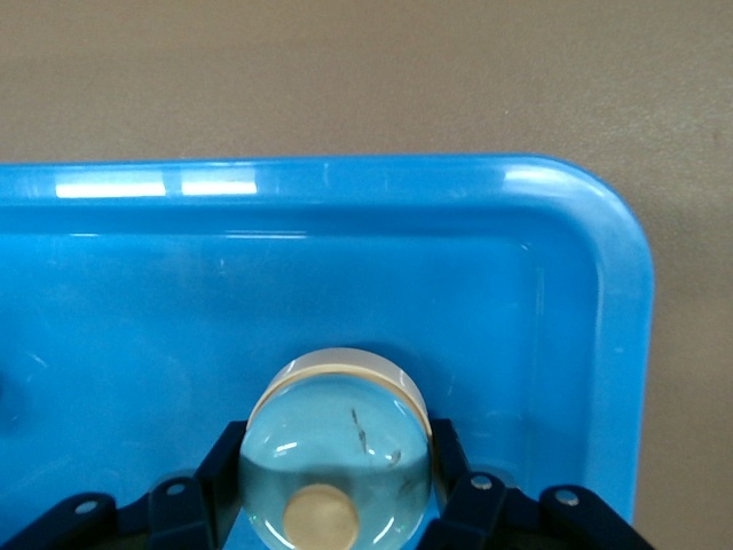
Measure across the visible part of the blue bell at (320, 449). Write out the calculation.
True size: about 5.6 cm
Endpoints: (241, 449), (432, 449)
Apparent size = 432 - 241 = 191 px
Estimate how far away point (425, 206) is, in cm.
12.8
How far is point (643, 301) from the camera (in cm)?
11.8
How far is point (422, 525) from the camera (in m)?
0.153
